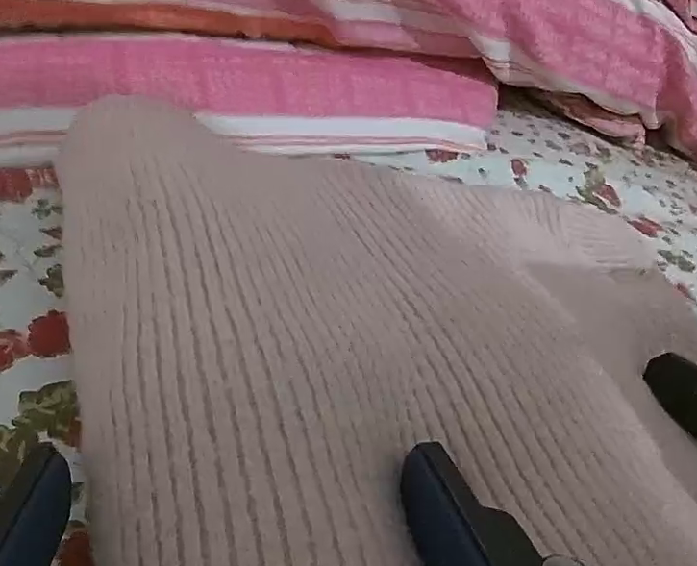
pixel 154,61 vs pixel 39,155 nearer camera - Pixel 39,155
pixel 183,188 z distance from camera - 17.1 centimeters
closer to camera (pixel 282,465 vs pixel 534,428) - Pixel 282,465
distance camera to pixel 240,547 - 9.5 centimeters
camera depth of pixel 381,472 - 11.4 centimeters
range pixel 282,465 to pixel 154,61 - 24.0 centimeters
